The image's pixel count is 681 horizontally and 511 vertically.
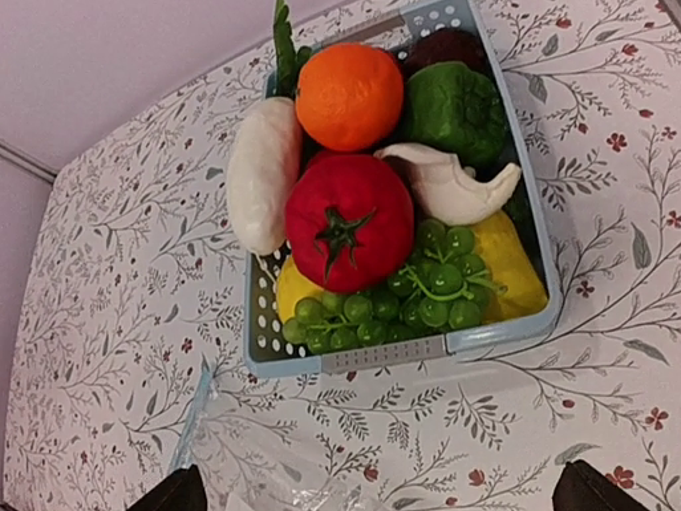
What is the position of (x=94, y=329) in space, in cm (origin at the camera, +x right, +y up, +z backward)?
(-34.9, -10.3, -57.2)

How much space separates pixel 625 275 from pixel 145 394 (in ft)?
1.606

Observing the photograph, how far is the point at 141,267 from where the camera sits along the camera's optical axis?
1.825 ft

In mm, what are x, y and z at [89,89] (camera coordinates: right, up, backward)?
(-455, 296, -694)

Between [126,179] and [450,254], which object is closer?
[450,254]

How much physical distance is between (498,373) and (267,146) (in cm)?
22.6

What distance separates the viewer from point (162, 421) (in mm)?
443

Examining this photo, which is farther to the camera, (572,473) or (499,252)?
(499,252)

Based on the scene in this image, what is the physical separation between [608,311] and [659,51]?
0.803ft

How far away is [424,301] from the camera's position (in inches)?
9.91

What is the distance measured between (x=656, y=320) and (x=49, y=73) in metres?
0.907

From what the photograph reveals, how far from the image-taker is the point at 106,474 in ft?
1.530

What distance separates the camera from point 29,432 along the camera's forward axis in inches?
23.88

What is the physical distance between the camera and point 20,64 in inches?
24.13

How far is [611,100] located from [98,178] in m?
0.783

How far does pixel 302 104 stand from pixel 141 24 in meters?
0.480

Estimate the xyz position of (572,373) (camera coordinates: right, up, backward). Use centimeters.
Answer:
(15.4, -7.9, -26.7)

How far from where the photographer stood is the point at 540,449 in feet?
0.852

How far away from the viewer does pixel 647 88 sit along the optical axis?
11.81 inches

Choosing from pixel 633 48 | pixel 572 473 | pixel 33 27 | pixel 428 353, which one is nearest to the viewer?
pixel 572 473

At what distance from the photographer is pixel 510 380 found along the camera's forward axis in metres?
0.287

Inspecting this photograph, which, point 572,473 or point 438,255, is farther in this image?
point 438,255

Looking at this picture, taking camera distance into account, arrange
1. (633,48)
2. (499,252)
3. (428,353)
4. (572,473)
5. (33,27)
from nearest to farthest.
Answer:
(572,473)
(428,353)
(499,252)
(633,48)
(33,27)
